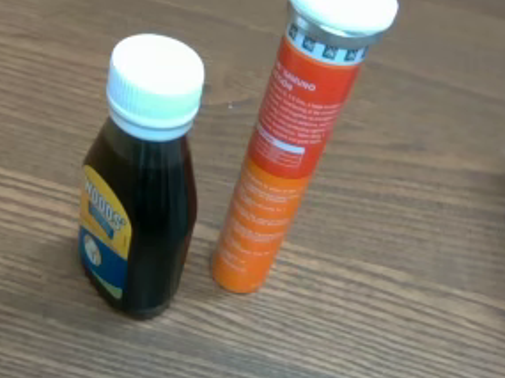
What gripper opening do I need for the dark bottle? Measure in metres.
Answer: 0.040 meters
What gripper opening do I need for the white cap at x=155, y=84? Measure in metres.
Answer: 0.028 meters
How far away does the white cap at x=155, y=84 sit from the point where this was shot? Measure in metres.
Answer: 0.172 meters
